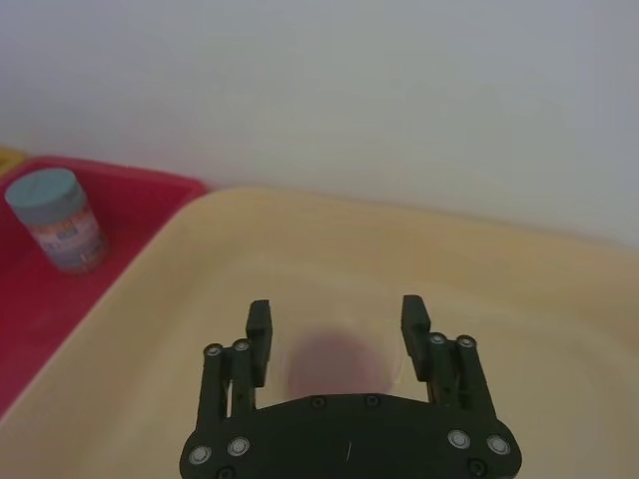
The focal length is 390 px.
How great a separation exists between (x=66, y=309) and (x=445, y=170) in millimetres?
313

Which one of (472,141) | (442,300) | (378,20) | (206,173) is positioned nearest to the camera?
(378,20)

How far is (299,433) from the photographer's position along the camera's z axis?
0.347 ft

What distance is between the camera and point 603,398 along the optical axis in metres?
0.257

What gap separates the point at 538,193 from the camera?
10.60 inches

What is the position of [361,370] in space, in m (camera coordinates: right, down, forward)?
(0.028, 0.089, 0.266)

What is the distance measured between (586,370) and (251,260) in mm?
265

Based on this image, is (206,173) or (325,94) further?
(206,173)

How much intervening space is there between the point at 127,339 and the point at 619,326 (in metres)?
0.334

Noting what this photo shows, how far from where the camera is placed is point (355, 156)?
0.944 feet

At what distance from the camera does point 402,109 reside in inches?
10.03

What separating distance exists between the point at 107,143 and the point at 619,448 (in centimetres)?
43.8

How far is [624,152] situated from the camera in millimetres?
236

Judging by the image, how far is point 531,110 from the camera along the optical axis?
0.770ft

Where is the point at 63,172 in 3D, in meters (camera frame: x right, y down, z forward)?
(-0.205, -0.054, 0.309)

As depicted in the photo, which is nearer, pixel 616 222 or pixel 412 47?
pixel 412 47

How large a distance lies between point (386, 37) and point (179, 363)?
0.256 metres

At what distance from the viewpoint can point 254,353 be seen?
0.149 metres

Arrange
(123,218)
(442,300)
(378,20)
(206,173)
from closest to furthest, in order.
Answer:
(378,20) → (442,300) → (206,173) → (123,218)

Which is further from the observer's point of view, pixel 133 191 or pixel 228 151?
pixel 133 191

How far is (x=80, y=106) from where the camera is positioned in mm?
321

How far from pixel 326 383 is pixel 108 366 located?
5.31 inches

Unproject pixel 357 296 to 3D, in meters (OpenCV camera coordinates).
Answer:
(0.030, 0.047, 0.318)
